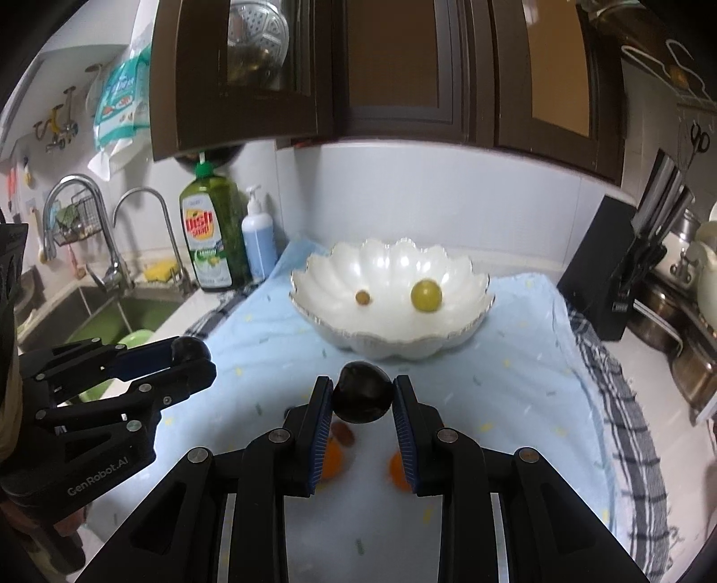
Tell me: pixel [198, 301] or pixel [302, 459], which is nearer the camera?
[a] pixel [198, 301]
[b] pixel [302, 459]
[b] pixel [302, 459]
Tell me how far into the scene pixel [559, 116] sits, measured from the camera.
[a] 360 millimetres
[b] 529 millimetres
[a] 360 millimetres
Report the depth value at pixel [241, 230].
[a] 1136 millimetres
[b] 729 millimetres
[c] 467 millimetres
[c] 467 millimetres
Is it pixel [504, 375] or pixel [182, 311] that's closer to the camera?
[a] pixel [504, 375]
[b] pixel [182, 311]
[a] pixel [504, 375]
